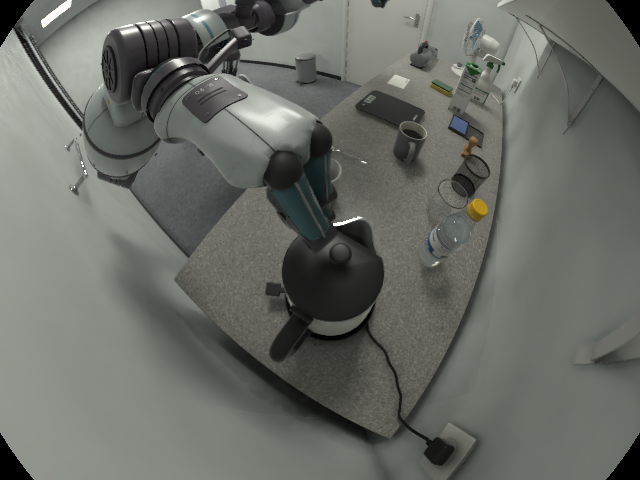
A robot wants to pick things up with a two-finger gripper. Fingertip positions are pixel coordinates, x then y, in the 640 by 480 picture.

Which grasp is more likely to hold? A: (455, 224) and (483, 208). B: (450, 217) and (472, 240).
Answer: A

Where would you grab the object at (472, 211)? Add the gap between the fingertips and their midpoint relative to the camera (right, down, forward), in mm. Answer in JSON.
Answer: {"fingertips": [[459, 204], [480, 229]], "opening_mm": 54, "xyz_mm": [243, -38, 306]}

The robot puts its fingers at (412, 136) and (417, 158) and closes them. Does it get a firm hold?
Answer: No

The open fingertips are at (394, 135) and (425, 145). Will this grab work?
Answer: Yes

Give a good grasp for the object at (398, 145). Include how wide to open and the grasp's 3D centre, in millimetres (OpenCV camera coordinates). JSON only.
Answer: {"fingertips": [[393, 137], [424, 149]], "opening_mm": 89, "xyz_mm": [238, -259, 531]}

